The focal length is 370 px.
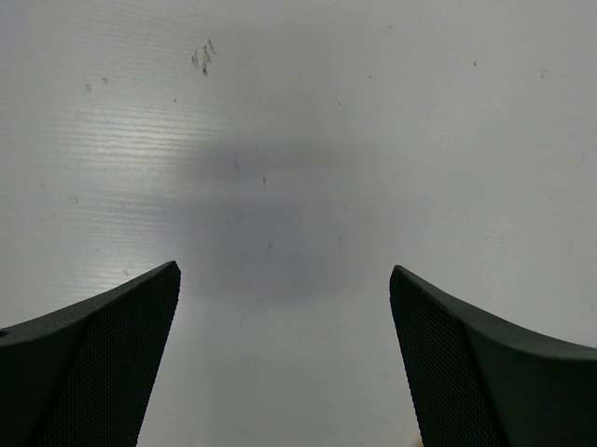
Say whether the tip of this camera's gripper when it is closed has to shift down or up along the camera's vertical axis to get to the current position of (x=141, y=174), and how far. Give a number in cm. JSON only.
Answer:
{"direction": "up", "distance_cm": 5.6}

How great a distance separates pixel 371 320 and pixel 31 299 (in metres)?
0.286

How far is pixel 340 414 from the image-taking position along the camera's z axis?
0.363 m

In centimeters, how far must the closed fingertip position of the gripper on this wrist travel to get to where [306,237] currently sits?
17.0

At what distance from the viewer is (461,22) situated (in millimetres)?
320

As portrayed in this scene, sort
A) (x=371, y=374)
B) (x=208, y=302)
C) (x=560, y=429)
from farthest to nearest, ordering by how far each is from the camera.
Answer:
(x=371, y=374), (x=208, y=302), (x=560, y=429)

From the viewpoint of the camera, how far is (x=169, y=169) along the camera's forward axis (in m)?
0.279

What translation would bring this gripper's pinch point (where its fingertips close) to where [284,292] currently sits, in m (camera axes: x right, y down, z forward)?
(-0.006, 0.041, 0.173)

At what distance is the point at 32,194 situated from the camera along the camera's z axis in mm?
258

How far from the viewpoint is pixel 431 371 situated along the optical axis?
0.101 m

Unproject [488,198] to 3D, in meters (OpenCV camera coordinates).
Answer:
(0.191, -0.027, 0.362)

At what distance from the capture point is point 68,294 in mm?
276

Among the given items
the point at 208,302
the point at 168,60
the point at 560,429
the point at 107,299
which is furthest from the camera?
the point at 208,302

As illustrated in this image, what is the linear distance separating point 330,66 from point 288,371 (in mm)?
271

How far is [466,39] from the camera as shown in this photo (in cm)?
32.5

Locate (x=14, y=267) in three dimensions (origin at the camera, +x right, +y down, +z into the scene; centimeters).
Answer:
(-20.7, 3.1, 26.4)

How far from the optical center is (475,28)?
325 millimetres

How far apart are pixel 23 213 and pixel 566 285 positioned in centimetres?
53.3

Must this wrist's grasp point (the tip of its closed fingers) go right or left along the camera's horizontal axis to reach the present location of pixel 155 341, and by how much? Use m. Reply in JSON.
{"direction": "left", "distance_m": 0.043}

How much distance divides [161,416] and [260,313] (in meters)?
0.124

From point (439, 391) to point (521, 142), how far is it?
349mm

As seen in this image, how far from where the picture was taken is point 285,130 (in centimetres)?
29.7

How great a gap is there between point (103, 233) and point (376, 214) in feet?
0.745

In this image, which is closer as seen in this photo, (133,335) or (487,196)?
(133,335)

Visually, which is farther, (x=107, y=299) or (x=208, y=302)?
(x=208, y=302)

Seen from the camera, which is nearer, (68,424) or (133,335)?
(68,424)

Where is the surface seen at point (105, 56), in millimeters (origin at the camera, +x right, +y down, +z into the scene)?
(-135, -120, 254)
